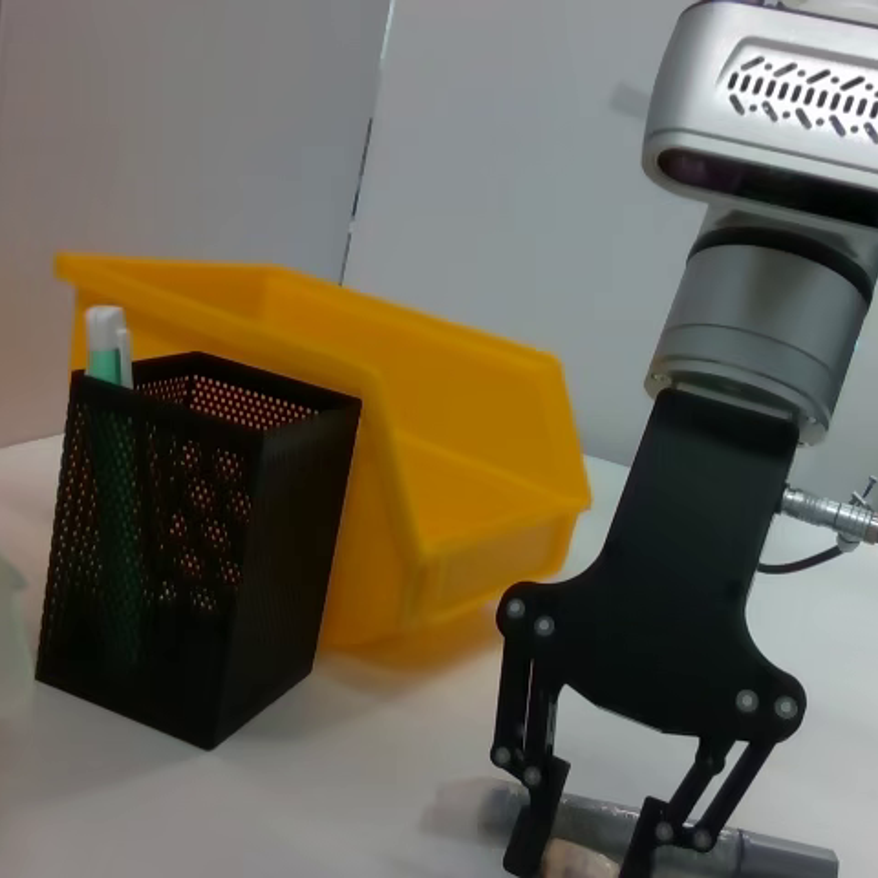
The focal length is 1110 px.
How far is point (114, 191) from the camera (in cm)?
61.5
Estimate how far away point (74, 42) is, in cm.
55.8
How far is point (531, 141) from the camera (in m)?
0.846
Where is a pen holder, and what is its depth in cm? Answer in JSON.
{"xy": [203, 480], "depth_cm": 34.4}
